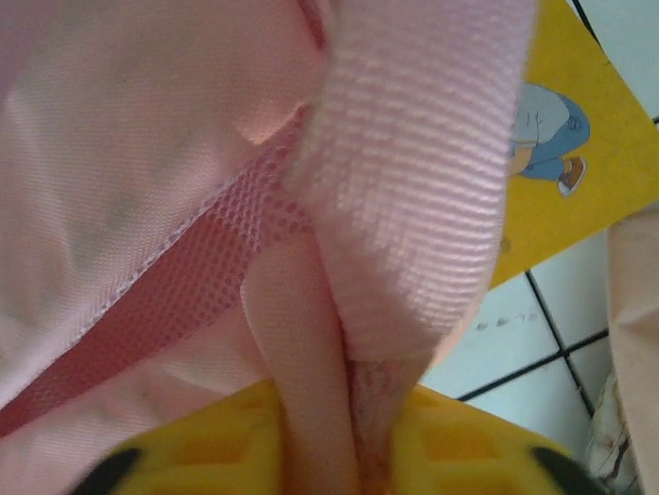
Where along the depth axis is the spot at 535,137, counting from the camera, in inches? 9 inches
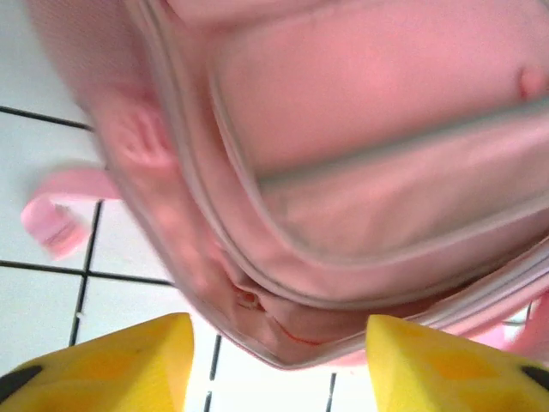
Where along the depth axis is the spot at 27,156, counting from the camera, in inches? 9 inches
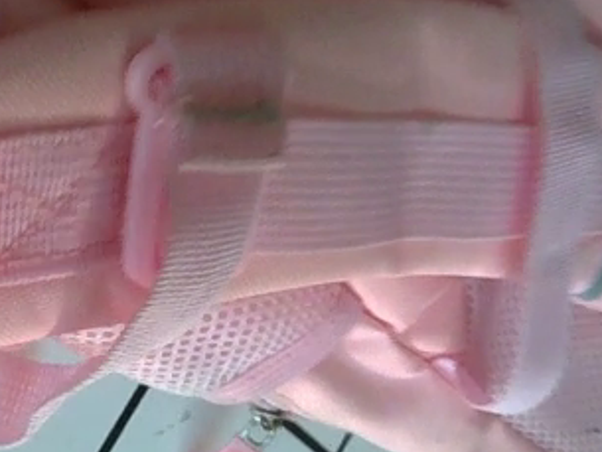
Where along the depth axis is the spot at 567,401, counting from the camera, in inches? 10 inches
